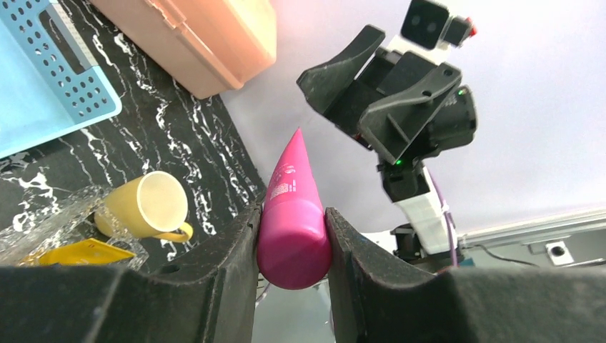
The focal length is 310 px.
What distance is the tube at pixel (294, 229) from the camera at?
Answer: 0.11 metres.
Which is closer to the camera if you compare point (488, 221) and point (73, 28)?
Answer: Point (73, 28).
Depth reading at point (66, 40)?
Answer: 0.38 metres.
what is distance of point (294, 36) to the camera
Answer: 0.75 metres.
